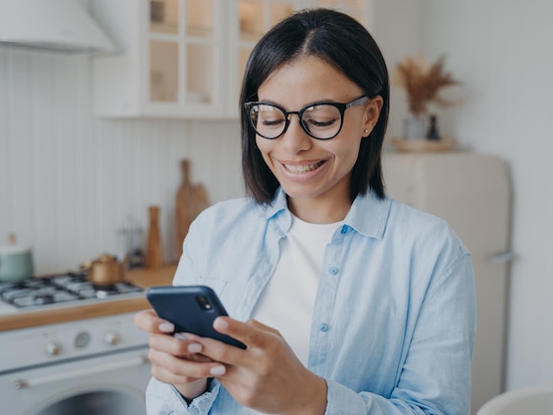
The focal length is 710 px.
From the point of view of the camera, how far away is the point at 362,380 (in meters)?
1.19

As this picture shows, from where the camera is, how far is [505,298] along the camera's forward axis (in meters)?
3.25

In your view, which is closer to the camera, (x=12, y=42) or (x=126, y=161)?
(x=12, y=42)

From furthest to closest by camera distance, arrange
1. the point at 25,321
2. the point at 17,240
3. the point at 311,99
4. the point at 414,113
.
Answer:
the point at 414,113, the point at 17,240, the point at 25,321, the point at 311,99

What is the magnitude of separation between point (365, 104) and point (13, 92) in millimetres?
1890

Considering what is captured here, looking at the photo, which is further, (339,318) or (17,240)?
(17,240)

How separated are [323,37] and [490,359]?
2.44 m

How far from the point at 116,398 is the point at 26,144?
3.38 feet

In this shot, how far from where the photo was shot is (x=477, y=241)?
3.08m

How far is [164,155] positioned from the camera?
3093 mm

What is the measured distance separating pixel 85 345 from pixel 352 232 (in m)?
1.38

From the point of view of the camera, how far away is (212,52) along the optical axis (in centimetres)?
279

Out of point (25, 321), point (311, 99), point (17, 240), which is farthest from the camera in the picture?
point (17, 240)

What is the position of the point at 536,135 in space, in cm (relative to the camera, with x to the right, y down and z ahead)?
(114, -31, 309)

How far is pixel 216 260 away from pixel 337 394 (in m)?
0.39

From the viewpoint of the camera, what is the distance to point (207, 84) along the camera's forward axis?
2.80 metres

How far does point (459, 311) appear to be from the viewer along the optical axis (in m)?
1.14

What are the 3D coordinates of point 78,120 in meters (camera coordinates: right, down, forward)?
(-0.80, -0.35, 2.85)

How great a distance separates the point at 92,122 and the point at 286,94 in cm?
190

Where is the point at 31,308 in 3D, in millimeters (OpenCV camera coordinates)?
(-784, 321, 2270)

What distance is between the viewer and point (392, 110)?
361cm

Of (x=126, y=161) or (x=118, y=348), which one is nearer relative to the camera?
(x=118, y=348)

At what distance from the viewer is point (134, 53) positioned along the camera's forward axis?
2.60 meters
